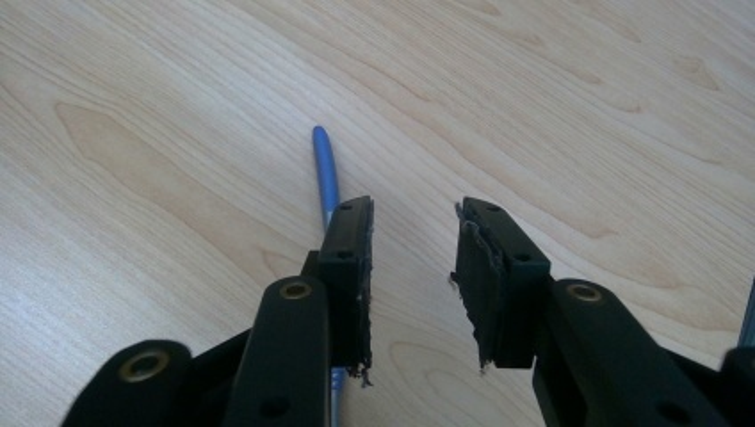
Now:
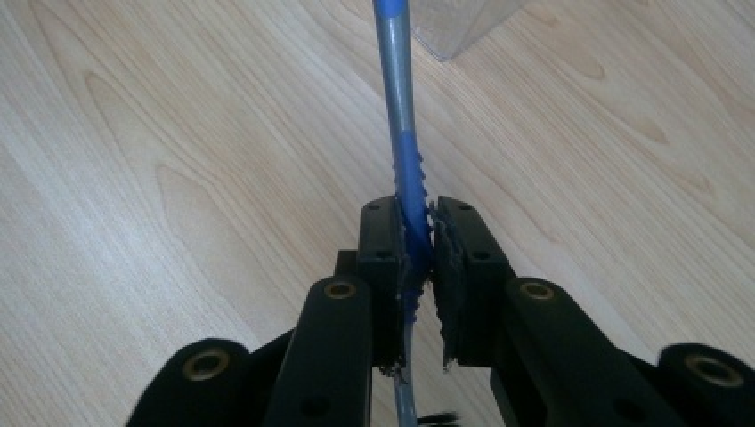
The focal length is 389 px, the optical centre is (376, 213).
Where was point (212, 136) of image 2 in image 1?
[104, 71]
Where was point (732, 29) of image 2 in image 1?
out of view
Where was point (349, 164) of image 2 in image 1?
[238, 72]
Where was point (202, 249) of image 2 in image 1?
[117, 165]
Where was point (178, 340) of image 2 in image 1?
[113, 244]
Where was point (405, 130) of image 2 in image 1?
moved
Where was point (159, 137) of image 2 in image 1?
[51, 80]
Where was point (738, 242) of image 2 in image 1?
[572, 76]
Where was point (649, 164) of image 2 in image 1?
[491, 31]
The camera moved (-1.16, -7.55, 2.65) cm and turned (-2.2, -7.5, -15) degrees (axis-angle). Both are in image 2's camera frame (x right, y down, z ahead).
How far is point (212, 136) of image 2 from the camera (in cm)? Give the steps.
Same point in image 1: (104, 71)
Lens distortion: small
Corrected for the turn = (104, 71) rotated by (2.2, 7.5, 15) degrees = (213, 9)
Parallax in y = 9 − 136 = -127 px
Pixels from centre = 9 − 213 = -204 px
Depth = (focal length × move down − pixels from centre × move ahead) ÷ parallax = (389 × (-7.55) − (-204) × 2.65) ÷ (-127) = (-2936.95 − (-540.6)) ÷ (-127) = -2396.35 ÷ (-127) = 18.9 cm
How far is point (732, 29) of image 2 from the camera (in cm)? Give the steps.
Same point in image 1: out of view, so can't triangulate
Depth ≈ 24.2 cm
